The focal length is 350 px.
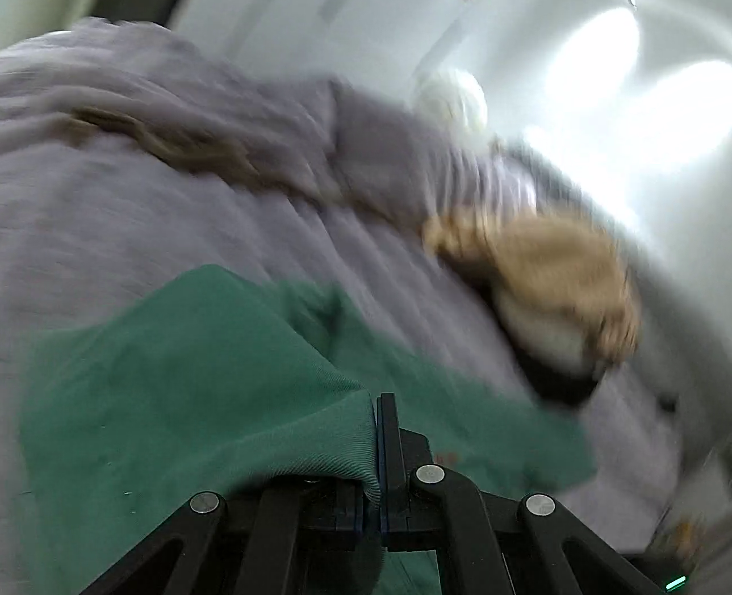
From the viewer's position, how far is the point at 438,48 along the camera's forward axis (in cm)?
168.2

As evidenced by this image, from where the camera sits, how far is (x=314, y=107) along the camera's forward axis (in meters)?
0.739

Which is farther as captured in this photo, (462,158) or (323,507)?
(462,158)

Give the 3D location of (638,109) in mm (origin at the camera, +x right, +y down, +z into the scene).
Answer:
(1510, -1076, 1300)

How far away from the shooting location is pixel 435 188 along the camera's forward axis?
2.710ft

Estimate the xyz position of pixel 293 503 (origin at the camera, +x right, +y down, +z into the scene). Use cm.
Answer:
(-1.6, 4.5, 6.6)

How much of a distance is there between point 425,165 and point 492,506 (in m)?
0.832

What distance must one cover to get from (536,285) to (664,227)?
1266 mm

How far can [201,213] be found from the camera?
16.07 inches

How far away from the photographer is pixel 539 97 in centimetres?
173.7

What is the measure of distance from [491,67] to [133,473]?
2.543 meters

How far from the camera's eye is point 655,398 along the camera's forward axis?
930 millimetres

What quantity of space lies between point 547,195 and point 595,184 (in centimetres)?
33.9

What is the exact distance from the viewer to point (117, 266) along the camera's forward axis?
275 millimetres

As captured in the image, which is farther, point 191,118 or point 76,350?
point 191,118

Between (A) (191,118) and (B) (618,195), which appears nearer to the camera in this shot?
(A) (191,118)

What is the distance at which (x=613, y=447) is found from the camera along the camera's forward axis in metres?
0.657

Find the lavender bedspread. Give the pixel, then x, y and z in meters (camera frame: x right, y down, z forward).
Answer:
(87, 198), at (-0.320, -0.117, 0.297)
